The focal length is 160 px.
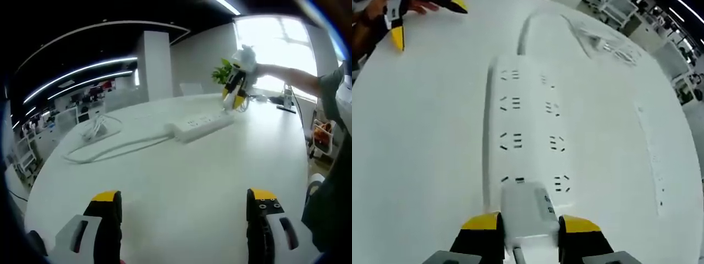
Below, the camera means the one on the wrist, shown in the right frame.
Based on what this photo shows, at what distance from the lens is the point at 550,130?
186 mm

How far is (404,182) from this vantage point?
5.43 inches

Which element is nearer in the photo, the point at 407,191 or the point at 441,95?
the point at 407,191

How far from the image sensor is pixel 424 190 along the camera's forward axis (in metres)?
0.144

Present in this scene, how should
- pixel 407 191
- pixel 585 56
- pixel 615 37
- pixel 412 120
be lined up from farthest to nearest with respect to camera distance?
pixel 615 37 > pixel 585 56 > pixel 412 120 > pixel 407 191

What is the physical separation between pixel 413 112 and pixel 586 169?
0.811 ft

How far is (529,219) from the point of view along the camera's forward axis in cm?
9.2

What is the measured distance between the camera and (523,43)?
0.288 meters

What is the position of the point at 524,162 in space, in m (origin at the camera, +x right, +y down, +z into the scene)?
(-0.003, 0.030, 0.159)

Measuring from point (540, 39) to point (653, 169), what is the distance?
0.374 metres

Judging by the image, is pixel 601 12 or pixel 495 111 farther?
pixel 601 12

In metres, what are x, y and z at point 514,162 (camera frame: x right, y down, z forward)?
(-0.013, 0.030, 0.157)

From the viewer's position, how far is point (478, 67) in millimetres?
231

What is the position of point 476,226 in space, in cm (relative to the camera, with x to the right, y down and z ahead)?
(-3.2, 5.6, 8.3)

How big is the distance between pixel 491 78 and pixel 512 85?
0.052 meters

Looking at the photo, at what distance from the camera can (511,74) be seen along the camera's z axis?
0.681ft

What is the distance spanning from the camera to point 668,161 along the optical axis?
309 mm

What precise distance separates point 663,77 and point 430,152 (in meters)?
0.953

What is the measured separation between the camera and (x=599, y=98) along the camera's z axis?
29.0 cm

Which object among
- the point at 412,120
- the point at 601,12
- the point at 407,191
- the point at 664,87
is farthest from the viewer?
the point at 601,12

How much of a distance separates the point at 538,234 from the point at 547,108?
0.478 ft

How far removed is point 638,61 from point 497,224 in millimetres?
685

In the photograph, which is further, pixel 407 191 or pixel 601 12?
pixel 601 12
